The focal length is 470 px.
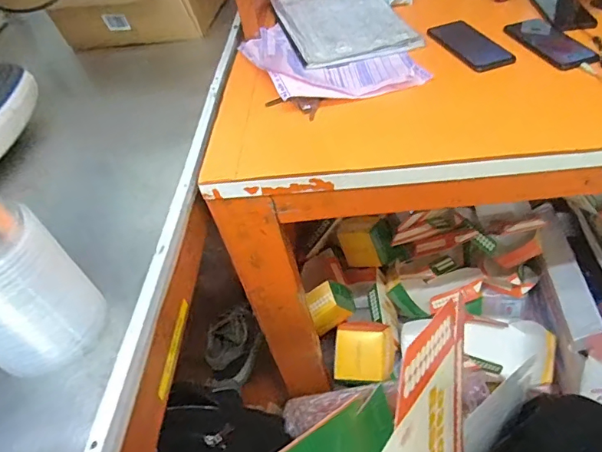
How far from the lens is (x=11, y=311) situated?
423mm

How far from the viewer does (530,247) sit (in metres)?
0.964

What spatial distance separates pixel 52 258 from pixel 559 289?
889mm

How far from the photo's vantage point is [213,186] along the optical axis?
590 millimetres

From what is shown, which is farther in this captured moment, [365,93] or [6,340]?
[365,93]

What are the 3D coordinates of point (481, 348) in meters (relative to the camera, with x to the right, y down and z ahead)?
(0.388, 0.260, 0.967)

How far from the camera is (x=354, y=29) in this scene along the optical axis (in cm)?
81.8

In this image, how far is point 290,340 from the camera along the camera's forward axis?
0.789m

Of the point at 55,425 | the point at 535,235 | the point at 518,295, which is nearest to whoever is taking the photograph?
the point at 55,425

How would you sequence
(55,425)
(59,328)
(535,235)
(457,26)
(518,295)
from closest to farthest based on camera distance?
(55,425), (59,328), (457,26), (535,235), (518,295)

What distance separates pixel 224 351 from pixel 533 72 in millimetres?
920

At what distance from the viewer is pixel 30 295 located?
0.428 metres

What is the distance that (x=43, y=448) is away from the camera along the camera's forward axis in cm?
39.9

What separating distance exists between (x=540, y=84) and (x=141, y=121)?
0.601m

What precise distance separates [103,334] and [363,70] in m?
0.506

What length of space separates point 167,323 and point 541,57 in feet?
2.090

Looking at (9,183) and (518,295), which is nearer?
(9,183)

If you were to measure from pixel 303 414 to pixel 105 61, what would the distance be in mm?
720

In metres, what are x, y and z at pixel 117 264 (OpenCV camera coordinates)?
(-0.184, 0.038, 0.538)

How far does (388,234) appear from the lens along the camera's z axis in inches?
40.86

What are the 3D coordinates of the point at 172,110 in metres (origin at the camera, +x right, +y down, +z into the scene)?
(-0.173, -0.163, 0.701)

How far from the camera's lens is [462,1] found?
0.900m

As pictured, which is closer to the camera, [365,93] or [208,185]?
[208,185]
